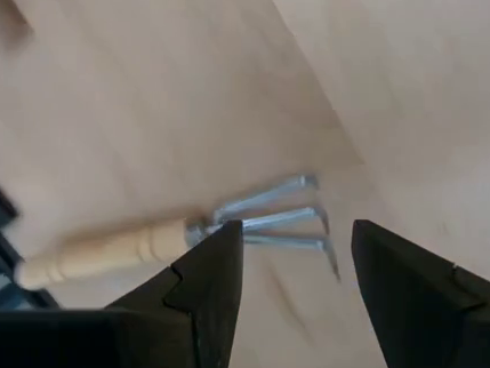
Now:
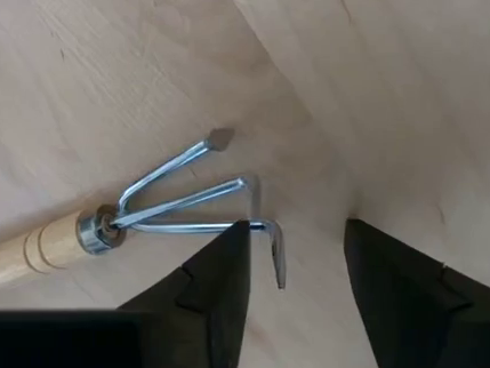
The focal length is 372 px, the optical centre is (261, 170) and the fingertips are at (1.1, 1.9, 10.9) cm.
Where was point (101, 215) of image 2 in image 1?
[201, 223]
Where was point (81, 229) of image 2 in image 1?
[187, 231]
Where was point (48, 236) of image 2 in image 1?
[158, 235]
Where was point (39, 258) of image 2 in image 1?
[148, 251]
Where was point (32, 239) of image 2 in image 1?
[144, 237]
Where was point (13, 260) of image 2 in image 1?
[124, 250]
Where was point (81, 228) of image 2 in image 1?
[187, 231]
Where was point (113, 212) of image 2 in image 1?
[207, 221]
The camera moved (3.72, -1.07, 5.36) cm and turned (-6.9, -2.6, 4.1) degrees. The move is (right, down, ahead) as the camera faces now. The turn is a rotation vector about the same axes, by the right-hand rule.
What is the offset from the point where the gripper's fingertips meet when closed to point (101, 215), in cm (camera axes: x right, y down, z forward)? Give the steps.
Match in image 1: (201, 223)
Lens distortion: small
Corrected for the turn = (201, 223) rotated by (6.9, 2.6, -4.1) degrees = (221, 181)
Disparity in x = 221 - 101 = 120 px
Pixels from centre = 221 - 261 = -40 px
Depth = (focal length · move right - pixels from centre · move ahead) / disparity = (372 · 3.72 - (-40) · 5.36) / 120 = (1383.84 - (-214.4)) / 120 = 1598.24 / 120 = 13.3 cm
Right of the camera = (x - centre x) · depth / focal length = (101 - 261) · 13.3 / 372 = -5.7 cm
Down from the camera = (y - centre y) · depth / focal length = (215 - 170) · 13.3 / 372 = 1.6 cm
Offset = (right, down, depth) - fingertips = (-5.7, 1.6, 13.3) - (1.1, 1.9, 10.9) = (-6.8, -0.3, 2.4) cm
Between the fingers? no
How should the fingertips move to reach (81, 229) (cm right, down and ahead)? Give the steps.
Match in image 1: (187, 231)
Lens distortion: small
Corrected for the turn = (187, 231) rotated by (6.9, 2.6, -4.1) degrees = (208, 190)
Disparity in x = 208 - 81 = 127 px
Pixels from centre = 208 - 261 = -53 px
Depth = (focal length · move right - pixels from centre · move ahead) / disparity = (372 · 3.72 - (-53) · 5.36) / 127 = (1383.84 - (-284.08)) / 127 = 1667.92 / 127 = 13.1 cm
Right of the camera = (x - centre x) · depth / focal length = (81 - 261) · 13.1 / 372 = -6.3 cm
Down from the camera = (y - centre y) · depth / focal length = (229 - 170) · 13.1 / 372 = 2.1 cm
Offset = (right, down, depth) - fingertips = (-6.3, 2.1, 13.1) - (1.1, 1.9, 10.9) = (-7.4, 0.2, 2.2) cm
Between the fingers? no
